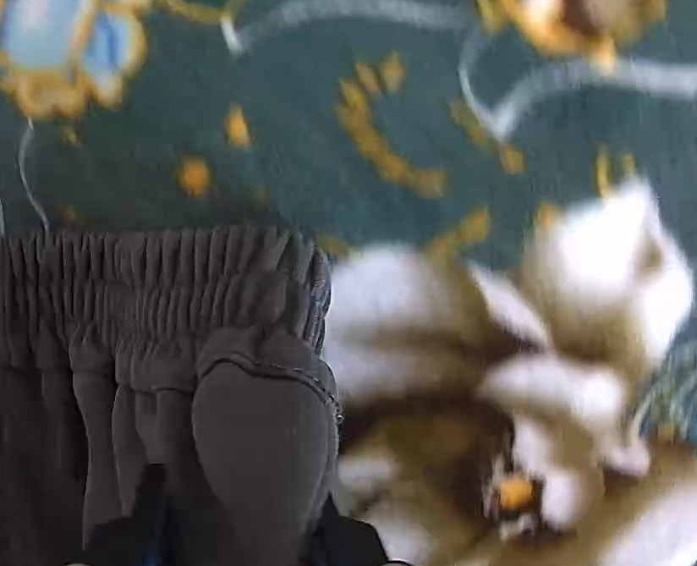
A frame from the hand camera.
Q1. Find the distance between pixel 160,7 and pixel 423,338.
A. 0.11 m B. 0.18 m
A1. A.

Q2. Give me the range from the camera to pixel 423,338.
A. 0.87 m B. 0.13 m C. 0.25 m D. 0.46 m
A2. B.

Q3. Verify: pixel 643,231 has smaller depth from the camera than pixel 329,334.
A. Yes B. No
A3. A.

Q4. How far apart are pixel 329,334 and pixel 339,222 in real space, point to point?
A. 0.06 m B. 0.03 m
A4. B.

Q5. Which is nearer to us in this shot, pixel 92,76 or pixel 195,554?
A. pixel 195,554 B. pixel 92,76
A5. A.

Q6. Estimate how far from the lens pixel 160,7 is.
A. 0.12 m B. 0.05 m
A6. A.

